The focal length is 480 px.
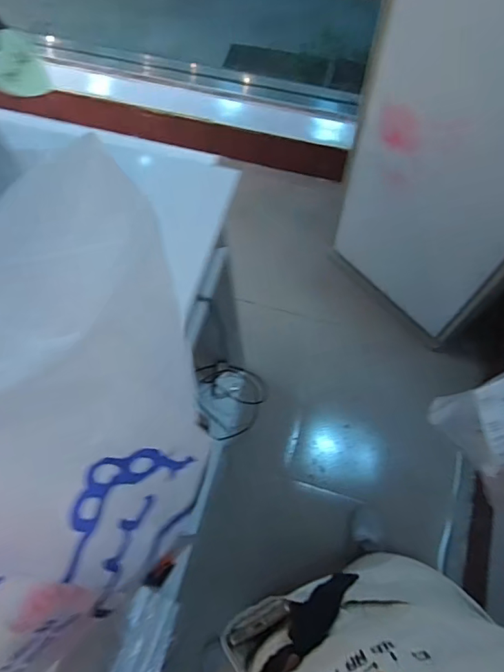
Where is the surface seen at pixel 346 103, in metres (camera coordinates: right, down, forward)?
(0.339, -0.833, 1.674)

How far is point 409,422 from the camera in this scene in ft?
4.635

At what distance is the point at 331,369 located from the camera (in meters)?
1.508

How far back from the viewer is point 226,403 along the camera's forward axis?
1.284 m

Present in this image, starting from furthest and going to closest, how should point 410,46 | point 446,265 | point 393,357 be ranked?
point 393,357, point 446,265, point 410,46

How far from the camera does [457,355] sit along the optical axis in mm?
1356

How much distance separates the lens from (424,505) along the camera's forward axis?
134.6 cm

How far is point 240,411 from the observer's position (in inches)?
51.67

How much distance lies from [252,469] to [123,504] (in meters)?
1.264

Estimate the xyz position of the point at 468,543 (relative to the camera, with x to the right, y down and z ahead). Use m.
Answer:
(0.562, 0.536, 1.264)

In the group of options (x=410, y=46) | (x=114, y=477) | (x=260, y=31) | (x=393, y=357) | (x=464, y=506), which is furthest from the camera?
(x=260, y=31)

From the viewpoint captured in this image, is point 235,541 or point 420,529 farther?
point 235,541

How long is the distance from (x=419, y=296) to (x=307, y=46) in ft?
3.871

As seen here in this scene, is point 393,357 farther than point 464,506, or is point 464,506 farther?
point 393,357

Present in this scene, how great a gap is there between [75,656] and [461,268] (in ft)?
3.970

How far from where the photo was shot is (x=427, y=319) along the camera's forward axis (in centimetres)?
135.9

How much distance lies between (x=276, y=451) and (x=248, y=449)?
0.089m

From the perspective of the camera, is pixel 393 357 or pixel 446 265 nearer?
pixel 446 265

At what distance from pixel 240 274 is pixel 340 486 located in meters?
0.709

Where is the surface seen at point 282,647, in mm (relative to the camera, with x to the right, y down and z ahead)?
(27, 284, 450)

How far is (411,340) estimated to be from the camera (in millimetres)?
1422

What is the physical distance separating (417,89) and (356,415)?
0.900 meters

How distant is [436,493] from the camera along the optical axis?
4.412 ft
